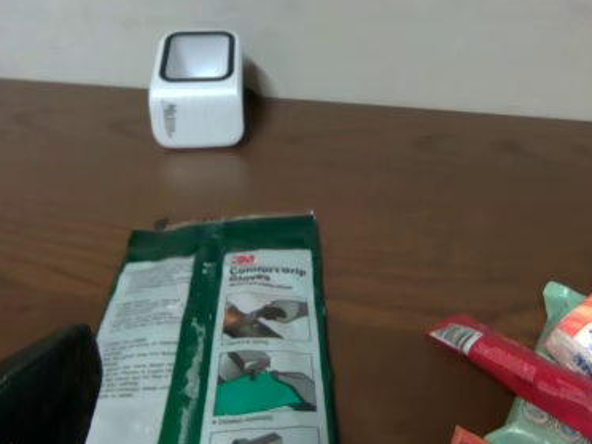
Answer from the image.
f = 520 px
Measured along the approach axis, the fingertips are short of the red wrapper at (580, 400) by 10 cm.
The gripper, to aim squarely at the red wrapper, must move in the image down.
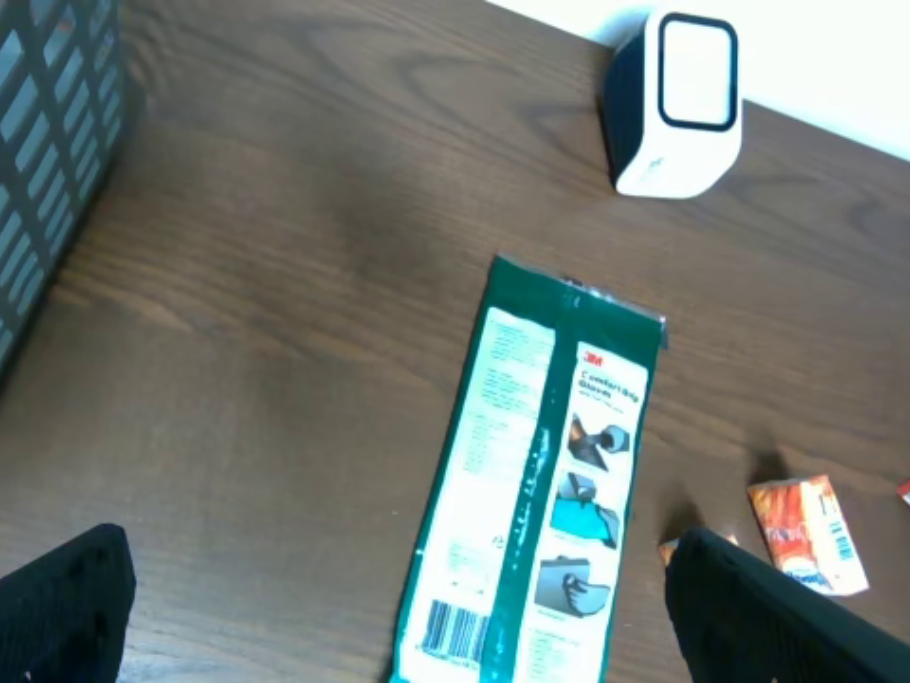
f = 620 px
Measured along the approach axis, the fingertips are short of the printed barcode at (454, 638) by 18 cm.
The gripper, to aim squarely at the printed barcode at (454, 638), must move in the image down.
